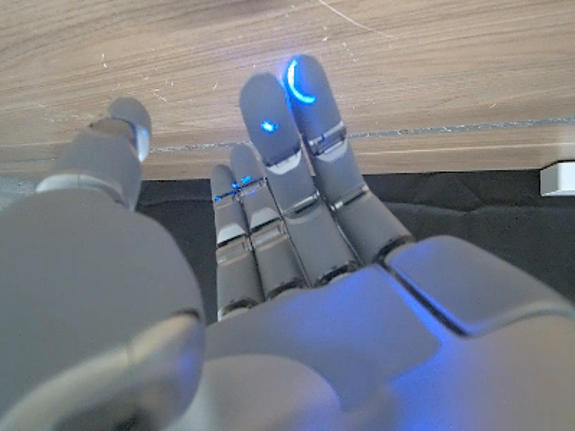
Range to point (440, 62)? Roughly is fine. Answer: 26 cm
Range to point (234, 84)? Roughly is fine. Answer: 31 cm
Range to point (447, 175)? Roughly is fine. Answer: 65 cm
Range to point (353, 13)? Roughly is fine. Answer: 21 cm
